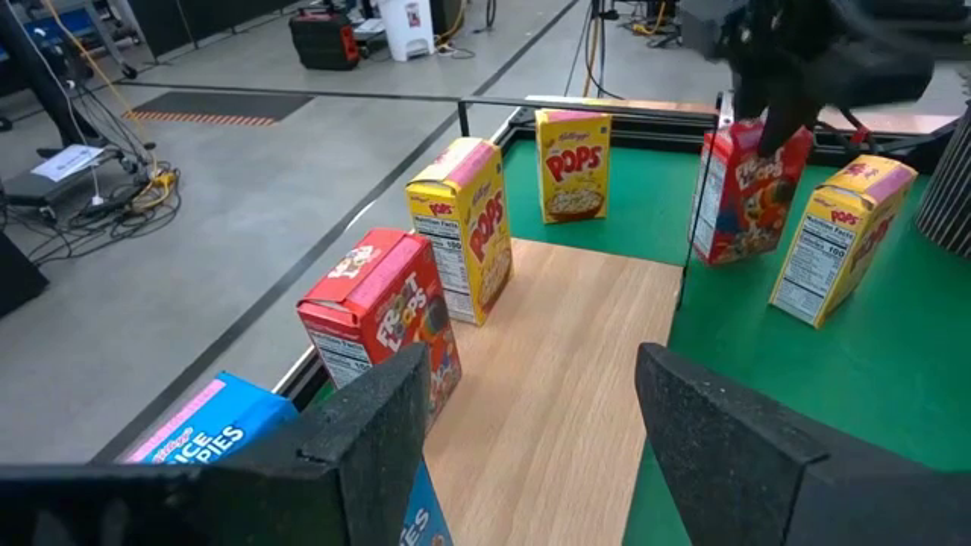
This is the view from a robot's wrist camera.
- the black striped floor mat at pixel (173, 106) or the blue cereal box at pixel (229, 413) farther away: The black striped floor mat.
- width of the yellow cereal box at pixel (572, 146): 75 mm.
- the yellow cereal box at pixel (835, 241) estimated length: 137 mm.
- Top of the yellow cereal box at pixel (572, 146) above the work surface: 120 mm.
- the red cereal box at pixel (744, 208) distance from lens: 432 mm.
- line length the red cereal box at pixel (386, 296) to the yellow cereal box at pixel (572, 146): 326 mm.
